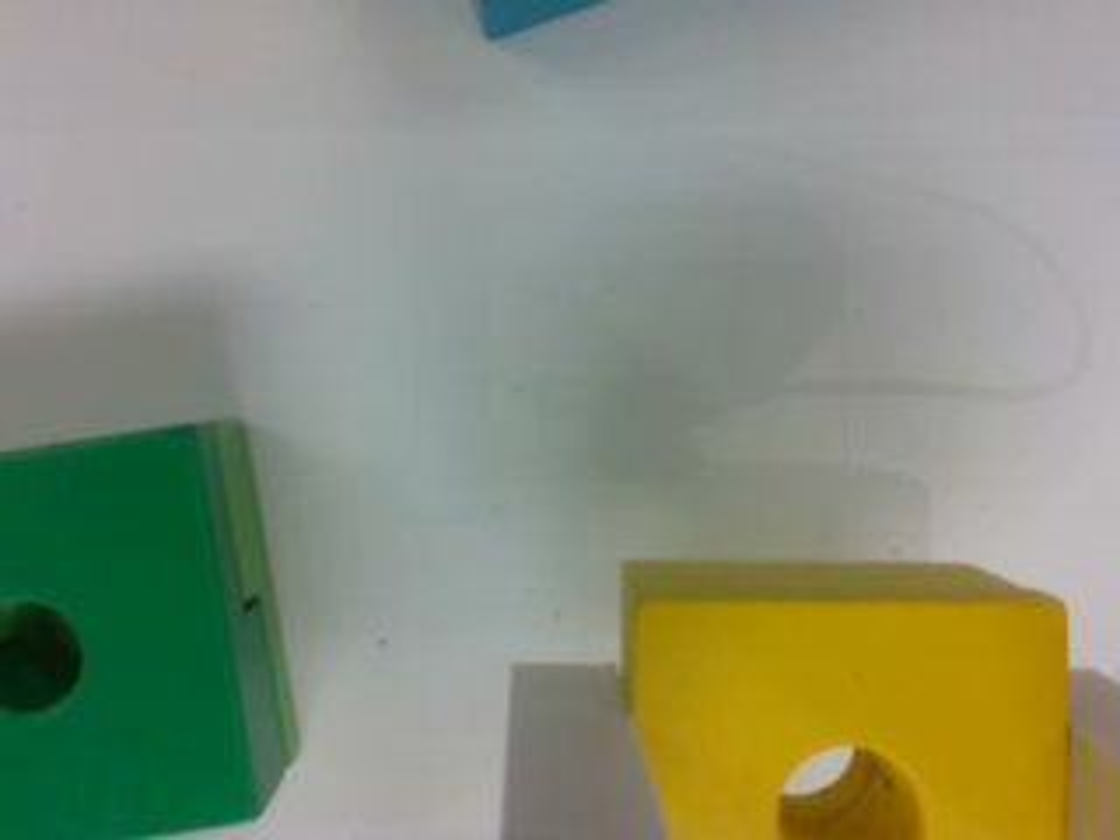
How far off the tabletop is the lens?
approx. 18.9 centimetres
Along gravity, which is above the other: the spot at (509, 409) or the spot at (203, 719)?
the spot at (203, 719)
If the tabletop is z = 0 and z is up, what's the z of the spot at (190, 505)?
approx. 2.8 centimetres
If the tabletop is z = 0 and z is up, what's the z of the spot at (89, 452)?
approx. 2.9 centimetres
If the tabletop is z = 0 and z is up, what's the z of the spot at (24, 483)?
approx. 2.8 centimetres
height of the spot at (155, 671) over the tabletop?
approx. 2.8 centimetres
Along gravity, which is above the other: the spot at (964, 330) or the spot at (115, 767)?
the spot at (115, 767)
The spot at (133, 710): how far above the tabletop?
approx. 2.8 centimetres
